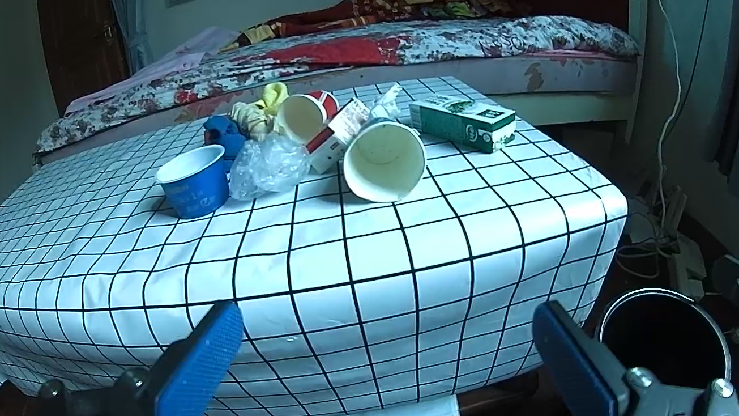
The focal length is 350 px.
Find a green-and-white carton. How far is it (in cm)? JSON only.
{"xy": [480, 126], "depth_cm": 35.7}
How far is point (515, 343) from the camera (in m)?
0.339
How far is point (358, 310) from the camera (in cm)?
25.0
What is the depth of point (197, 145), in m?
0.523
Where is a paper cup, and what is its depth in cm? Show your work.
Pixel: (386, 159)
Edges: (344, 161), (426, 161)
Span in pixels = 426 - 344 = 82 px
Physical span ≈ 7.0 cm
Distance from the camera = focal length × physical span / span in pixels = 350 × 7.0 / 82 = 29.9 cm
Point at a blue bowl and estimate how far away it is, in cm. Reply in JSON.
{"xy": [194, 182], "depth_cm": 30.2}
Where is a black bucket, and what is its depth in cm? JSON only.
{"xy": [656, 331], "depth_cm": 40.3}
